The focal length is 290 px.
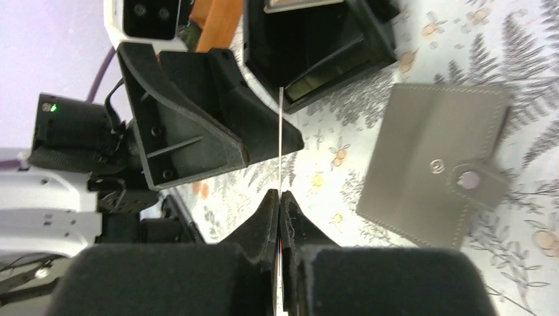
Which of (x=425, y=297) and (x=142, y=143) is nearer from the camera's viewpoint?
(x=425, y=297)

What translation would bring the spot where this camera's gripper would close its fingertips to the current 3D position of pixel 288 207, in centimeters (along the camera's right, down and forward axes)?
(0.3, 0.0, -3.5)

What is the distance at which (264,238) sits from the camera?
8.2cm

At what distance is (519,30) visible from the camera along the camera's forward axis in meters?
0.170

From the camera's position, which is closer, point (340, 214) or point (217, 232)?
point (340, 214)

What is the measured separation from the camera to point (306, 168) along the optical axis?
0.298 m

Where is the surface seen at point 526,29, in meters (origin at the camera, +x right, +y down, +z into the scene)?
(0.145, -0.078, 0.168)

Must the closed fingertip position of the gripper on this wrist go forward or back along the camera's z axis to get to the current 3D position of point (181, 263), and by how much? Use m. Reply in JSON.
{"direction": "back", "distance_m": 0.117}

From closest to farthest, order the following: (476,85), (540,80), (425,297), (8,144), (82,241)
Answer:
(425,297)
(540,80)
(476,85)
(82,241)
(8,144)

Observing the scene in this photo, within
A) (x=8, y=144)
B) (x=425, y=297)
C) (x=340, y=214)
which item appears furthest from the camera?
(x=8, y=144)

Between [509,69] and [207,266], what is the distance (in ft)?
0.702

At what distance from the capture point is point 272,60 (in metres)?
0.282

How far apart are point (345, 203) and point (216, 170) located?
0.134 meters

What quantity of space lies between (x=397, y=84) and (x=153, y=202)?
283mm

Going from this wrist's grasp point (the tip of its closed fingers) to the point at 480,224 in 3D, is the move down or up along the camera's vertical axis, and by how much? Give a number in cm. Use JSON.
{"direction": "down", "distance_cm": 2.0}

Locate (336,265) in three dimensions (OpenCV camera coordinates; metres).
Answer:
(0.006, 0.012, 0.032)

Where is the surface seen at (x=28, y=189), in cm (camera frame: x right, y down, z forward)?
(-24.7, 2.7, 27.4)

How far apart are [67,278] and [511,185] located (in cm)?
20.6

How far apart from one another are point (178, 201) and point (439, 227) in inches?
18.60

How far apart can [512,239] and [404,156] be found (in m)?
0.077

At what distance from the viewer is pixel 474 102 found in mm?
168

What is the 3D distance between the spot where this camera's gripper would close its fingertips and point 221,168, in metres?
0.039

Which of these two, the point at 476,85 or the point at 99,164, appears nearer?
the point at 476,85

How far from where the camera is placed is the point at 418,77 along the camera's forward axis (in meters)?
0.215

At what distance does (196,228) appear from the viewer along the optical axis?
1.588 feet

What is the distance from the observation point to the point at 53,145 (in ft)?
0.741

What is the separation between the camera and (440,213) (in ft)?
0.577
